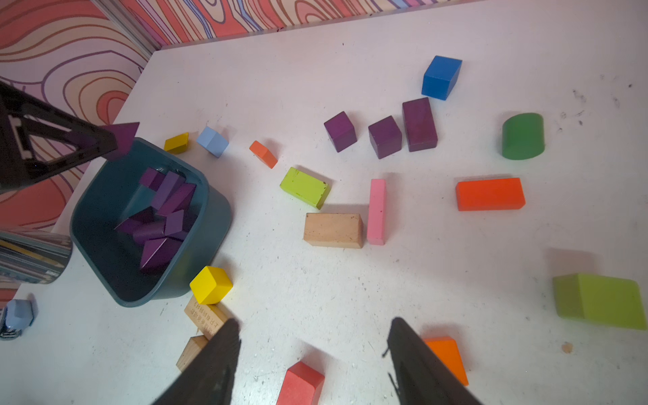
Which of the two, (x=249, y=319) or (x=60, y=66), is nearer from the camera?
(x=249, y=319)

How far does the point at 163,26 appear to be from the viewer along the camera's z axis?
0.573m

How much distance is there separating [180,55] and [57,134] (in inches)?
17.30

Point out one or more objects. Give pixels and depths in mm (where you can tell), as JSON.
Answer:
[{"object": "orange wedge", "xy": [447, 354]}, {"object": "wooden block", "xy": [333, 229], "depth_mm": 242}, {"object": "pink slab", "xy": [376, 210], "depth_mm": 236}, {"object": "yellow cube", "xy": [210, 284], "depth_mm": 267}]

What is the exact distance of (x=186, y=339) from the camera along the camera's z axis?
287 mm

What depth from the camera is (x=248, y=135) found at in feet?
1.232

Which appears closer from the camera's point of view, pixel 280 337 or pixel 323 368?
pixel 323 368

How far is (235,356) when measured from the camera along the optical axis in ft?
0.294

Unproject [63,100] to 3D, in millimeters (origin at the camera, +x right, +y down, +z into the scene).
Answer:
(-556, -212, 505)

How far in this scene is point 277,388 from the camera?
0.766ft

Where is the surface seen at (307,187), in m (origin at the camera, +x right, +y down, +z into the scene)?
(-0.007, -0.018, 0.288)

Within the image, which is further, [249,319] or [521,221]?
[249,319]

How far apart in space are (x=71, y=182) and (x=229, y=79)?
455mm

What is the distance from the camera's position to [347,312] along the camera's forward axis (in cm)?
23.7

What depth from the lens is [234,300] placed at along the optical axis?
0.284 m

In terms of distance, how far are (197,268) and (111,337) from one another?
181 millimetres

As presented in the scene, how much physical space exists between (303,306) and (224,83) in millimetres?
415

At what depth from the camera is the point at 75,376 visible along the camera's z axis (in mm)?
325
